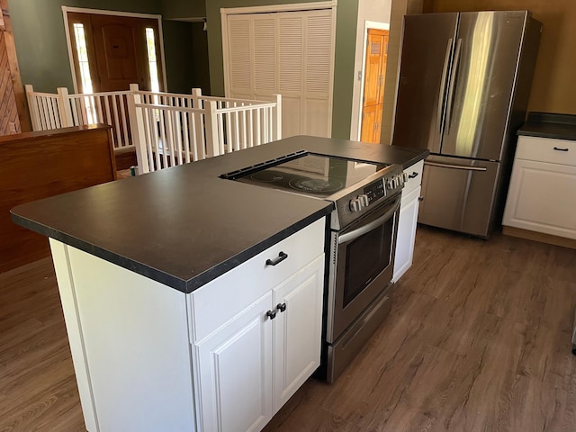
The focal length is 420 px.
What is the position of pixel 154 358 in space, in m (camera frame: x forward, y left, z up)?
(1.27, 0.40, -0.43)

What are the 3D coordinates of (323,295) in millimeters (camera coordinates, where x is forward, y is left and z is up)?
(1776, -149, -333)

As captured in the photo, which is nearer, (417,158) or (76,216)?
(76,216)

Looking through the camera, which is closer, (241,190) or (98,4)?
(241,190)

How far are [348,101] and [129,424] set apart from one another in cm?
484

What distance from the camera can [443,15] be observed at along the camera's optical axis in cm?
321

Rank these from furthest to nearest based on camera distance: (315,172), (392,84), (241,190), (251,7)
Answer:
(251,7) → (392,84) → (315,172) → (241,190)

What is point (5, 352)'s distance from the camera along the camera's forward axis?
7.03 ft

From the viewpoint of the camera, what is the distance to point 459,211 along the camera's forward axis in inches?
140

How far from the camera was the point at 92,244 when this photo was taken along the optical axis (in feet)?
3.98

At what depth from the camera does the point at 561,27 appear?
3.43 meters

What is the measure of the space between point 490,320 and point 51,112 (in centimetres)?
525

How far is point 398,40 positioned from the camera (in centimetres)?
357

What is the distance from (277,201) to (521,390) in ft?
4.74

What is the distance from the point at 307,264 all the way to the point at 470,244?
2399 millimetres

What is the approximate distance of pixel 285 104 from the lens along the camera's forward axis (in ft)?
19.9

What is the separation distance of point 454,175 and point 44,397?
3156 mm

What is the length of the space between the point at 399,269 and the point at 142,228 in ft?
5.75

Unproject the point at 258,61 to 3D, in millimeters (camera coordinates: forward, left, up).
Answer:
(6152, 424, 2237)

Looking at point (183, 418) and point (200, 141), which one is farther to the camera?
point (200, 141)

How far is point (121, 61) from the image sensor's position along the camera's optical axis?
6688 millimetres

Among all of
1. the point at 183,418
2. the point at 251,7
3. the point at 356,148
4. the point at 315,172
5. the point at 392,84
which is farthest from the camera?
the point at 251,7

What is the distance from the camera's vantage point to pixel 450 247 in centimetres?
343
